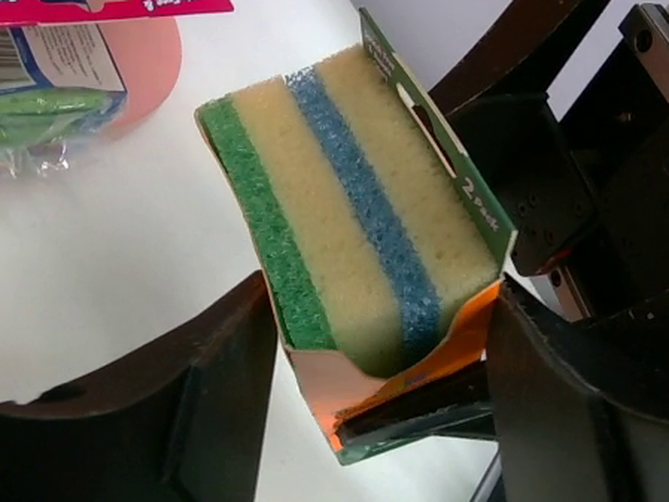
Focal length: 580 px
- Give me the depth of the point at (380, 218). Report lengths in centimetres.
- Its depth is about 11.9 cm.
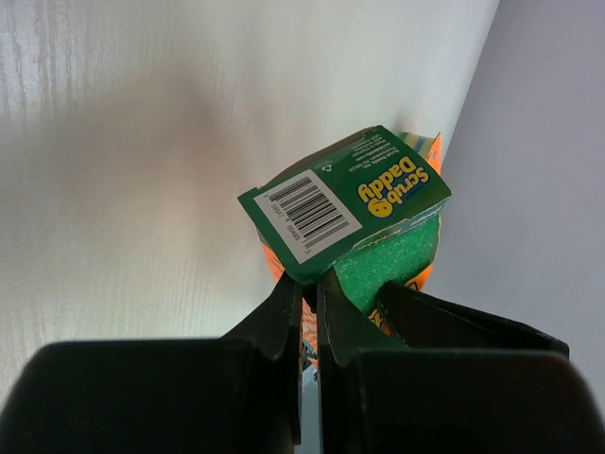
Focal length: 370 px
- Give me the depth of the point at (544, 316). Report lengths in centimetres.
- Its depth is about 63.3 cm.
